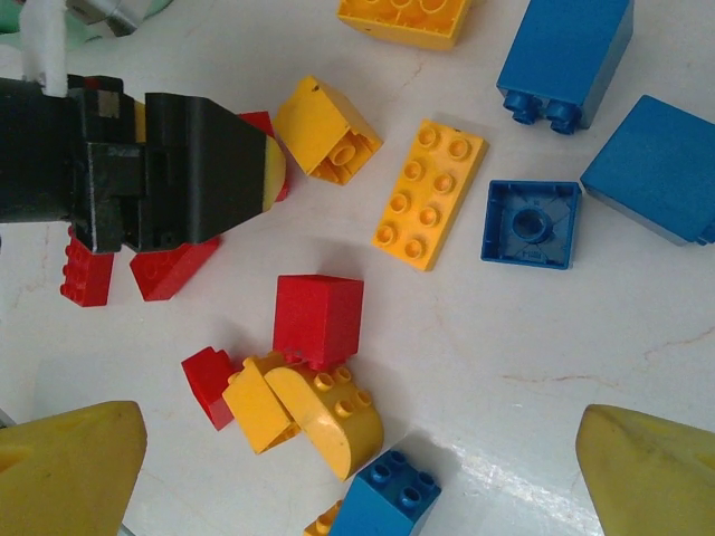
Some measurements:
Input: In standard image pixel coordinates, would the check x(the blue lego @ 570,45) > x(the yellow slope lego @ 445,156) pass?
Output: Yes
Input: If something is placed just right of the blue square brick @ 654,170 in the picture, is it on the side of the blue square brick @ 654,170 that faces the yellow slope lego @ 445,156?
Output: No
Input: Reading the photo right to left like a line of Arabic text, do you come to the blue lego @ 570,45 before or after the photo's centre?
Output: Before
